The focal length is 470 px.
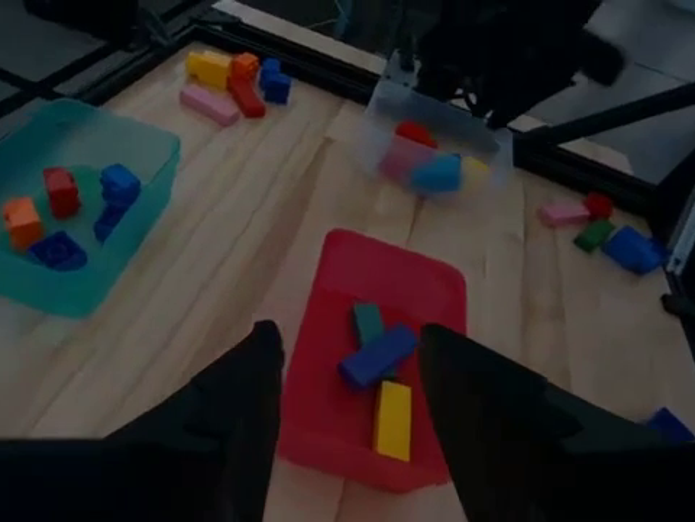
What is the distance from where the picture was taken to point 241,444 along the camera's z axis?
0.07 meters

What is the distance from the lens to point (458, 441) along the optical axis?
0.286 feet

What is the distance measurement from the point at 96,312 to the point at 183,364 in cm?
8.2

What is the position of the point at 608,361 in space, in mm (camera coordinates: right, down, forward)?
(263, 102, 490)

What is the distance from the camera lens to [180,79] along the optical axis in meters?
0.61

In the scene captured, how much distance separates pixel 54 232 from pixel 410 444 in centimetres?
34.4

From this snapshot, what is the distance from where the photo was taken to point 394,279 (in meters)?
0.43

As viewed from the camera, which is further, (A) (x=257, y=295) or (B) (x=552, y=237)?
(B) (x=552, y=237)

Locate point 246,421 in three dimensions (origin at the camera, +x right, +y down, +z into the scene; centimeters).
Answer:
(-1.5, 2.4, 6.8)

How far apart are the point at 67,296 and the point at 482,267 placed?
0.41 m

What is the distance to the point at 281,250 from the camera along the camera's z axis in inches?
18.09

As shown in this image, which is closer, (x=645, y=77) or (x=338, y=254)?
(x=338, y=254)

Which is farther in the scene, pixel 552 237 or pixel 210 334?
pixel 552 237

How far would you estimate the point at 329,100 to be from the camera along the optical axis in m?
0.68

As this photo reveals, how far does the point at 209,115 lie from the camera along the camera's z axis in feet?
1.86

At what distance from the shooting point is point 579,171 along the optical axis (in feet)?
2.33

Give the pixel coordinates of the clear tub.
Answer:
(439,139)

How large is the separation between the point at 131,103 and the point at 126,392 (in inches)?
14.67
